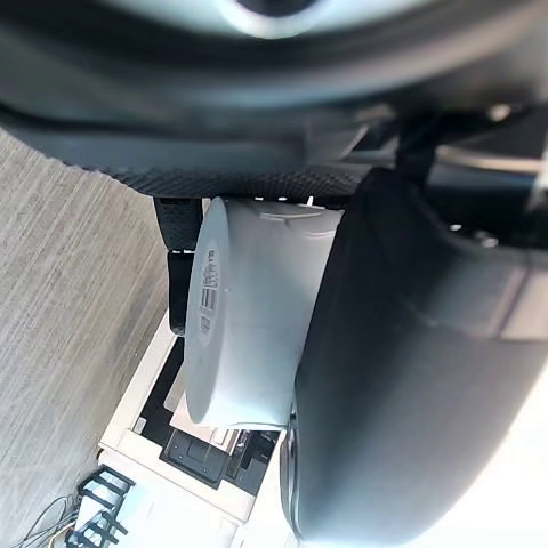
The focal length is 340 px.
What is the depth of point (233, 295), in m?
0.081
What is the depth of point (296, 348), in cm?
7.9
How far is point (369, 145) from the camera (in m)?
0.053
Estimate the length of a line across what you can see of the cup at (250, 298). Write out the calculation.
Physical size: about 6.3 cm
Opposite edges: (216, 427), (276, 203)
Size in the image = sqrt((276 - 216)^2 + (427 - 203)^2) = 232 px
